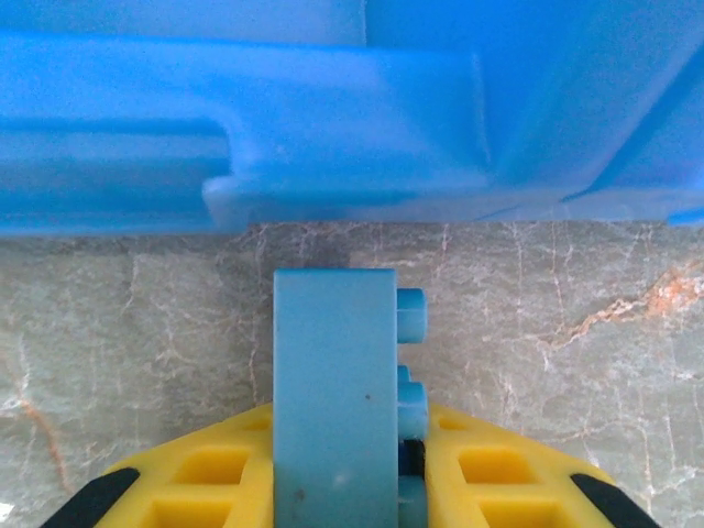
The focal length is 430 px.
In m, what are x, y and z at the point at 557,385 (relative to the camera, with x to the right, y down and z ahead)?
(0.052, 0.030, 0.106)

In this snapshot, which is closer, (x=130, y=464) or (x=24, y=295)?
(x=130, y=464)

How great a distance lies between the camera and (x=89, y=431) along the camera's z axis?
0.090m

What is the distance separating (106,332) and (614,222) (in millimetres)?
124

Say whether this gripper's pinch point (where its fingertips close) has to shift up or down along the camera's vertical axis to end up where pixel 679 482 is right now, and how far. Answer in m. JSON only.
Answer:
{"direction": "down", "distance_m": 0.021}

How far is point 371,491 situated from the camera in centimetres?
6.8

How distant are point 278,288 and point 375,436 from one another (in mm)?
28

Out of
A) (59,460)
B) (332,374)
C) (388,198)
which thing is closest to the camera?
(388,198)

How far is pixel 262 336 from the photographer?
0.316 feet

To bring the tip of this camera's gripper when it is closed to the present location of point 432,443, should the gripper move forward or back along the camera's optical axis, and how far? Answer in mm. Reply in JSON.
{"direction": "back", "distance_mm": 22}

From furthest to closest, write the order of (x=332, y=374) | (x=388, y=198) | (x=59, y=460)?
1. (x=59, y=460)
2. (x=332, y=374)
3. (x=388, y=198)

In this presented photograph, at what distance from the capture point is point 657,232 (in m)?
0.111

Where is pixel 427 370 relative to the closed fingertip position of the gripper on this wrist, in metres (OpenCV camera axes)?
(0.018, -0.010, 0.008)

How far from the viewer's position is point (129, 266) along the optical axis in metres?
0.093

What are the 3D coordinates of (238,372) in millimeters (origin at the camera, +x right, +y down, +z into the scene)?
(-24, 24, 95)

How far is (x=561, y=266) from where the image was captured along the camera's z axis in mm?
107

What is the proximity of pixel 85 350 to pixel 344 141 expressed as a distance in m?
0.079

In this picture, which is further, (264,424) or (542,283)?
(542,283)

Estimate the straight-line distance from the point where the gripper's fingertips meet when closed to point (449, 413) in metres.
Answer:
0.022

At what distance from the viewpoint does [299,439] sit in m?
0.068

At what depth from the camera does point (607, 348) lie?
10.8cm

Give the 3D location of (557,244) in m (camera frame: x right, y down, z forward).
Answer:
(0.052, -0.005, 0.107)

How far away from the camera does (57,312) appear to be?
9.0 cm

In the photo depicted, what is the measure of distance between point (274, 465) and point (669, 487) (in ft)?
0.349

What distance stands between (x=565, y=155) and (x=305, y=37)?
76 mm

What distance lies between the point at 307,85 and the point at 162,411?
0.079 meters

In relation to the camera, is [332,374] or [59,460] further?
[59,460]
